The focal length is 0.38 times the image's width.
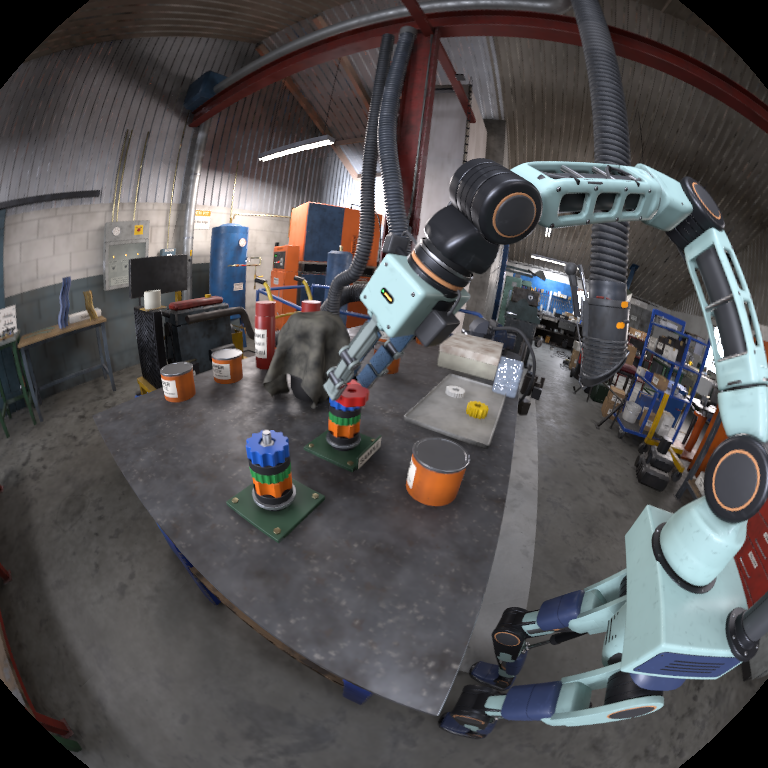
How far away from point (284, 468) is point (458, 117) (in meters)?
3.93

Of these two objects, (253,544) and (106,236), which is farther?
(106,236)

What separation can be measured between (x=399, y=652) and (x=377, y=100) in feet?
8.04

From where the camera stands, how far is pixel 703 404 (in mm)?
1971

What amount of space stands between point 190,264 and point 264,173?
6.898 feet

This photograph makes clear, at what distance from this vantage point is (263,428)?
57.5 centimetres

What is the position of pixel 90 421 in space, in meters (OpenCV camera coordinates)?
(-2.660, 0.340, 1.667)

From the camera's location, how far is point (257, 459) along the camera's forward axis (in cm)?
33.3

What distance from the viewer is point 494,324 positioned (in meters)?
1.38

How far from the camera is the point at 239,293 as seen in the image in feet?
11.06

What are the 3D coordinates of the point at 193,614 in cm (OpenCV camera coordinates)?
(-79.1, 95.7, 75.3)

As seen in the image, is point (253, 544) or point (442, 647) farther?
point (253, 544)

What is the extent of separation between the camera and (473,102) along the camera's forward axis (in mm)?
2333

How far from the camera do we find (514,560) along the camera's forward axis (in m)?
1.24

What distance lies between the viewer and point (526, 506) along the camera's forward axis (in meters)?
1.64

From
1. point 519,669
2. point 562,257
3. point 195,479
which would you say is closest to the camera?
point 195,479

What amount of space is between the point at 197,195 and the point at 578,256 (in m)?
8.08

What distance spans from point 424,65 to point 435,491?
98.07 inches

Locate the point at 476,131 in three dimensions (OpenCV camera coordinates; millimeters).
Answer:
(1232, -3363, 2716)

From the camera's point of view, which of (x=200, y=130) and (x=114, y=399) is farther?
(x=200, y=130)

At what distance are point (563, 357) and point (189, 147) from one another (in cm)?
822.6

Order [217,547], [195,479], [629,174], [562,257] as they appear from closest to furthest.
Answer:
[629,174], [217,547], [195,479], [562,257]

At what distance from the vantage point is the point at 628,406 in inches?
102.12
